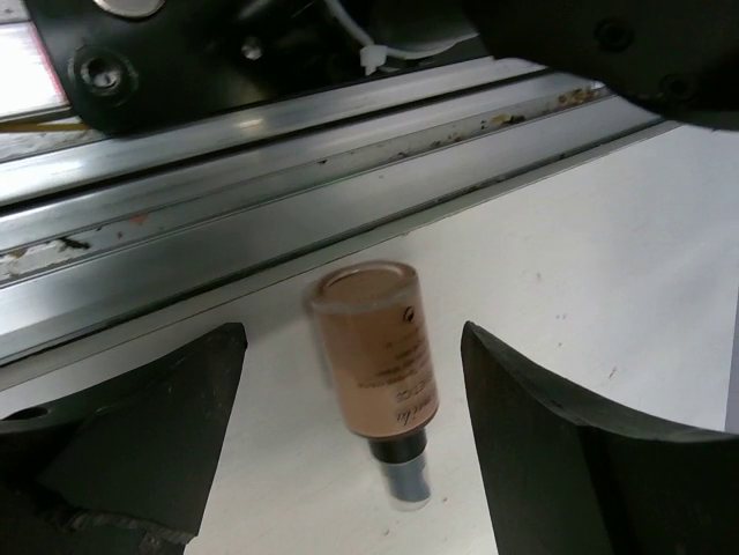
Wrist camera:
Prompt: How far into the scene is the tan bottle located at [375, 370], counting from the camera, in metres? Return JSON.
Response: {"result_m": 0.143}

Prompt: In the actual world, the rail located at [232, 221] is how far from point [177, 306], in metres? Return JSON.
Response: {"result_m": 0.032}

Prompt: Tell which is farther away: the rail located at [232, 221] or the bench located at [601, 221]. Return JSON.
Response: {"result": "bench"}

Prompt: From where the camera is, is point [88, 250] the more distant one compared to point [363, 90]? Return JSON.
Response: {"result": false}

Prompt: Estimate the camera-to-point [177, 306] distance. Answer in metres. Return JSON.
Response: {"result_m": 0.143}

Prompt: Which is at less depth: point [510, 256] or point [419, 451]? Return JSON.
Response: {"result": "point [419, 451]"}

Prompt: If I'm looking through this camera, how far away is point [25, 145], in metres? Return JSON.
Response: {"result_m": 0.117}

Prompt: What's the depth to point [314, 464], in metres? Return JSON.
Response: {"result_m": 0.179}

